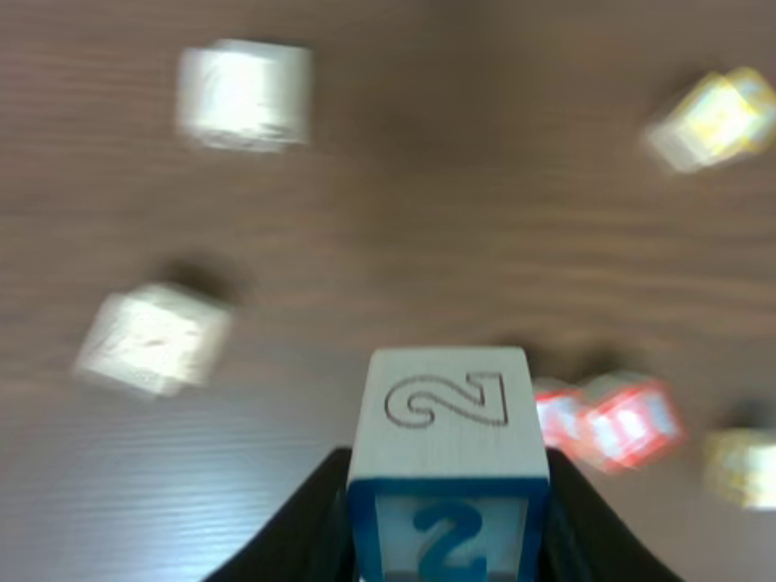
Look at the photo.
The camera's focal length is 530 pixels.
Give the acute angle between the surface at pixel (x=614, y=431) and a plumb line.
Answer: About 88°.
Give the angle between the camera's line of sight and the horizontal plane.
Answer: About 83°.
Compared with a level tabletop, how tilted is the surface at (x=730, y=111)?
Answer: About 4°.
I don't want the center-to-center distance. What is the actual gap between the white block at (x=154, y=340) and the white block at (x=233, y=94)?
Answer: About 5.9 centimetres.
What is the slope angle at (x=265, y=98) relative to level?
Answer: About 67°.
